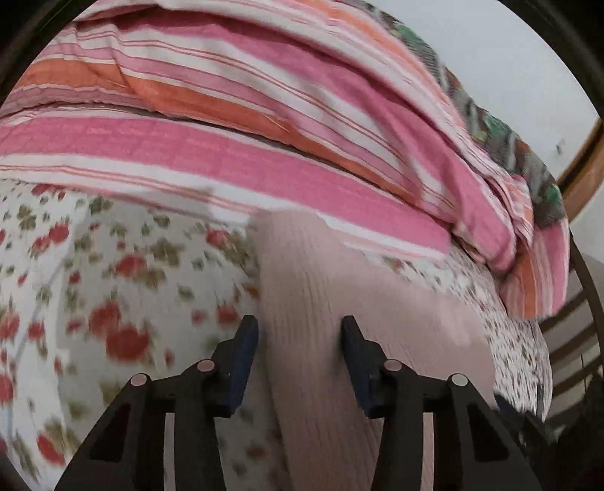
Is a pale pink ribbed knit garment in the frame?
yes

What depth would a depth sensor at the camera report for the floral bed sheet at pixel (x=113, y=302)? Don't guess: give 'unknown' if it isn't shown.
96 mm

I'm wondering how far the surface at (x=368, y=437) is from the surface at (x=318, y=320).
66 mm

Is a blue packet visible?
no

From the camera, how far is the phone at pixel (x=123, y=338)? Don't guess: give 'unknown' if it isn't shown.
unknown

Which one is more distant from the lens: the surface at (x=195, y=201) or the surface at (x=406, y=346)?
the surface at (x=195, y=201)

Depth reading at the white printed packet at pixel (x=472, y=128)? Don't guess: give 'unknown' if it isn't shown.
unknown

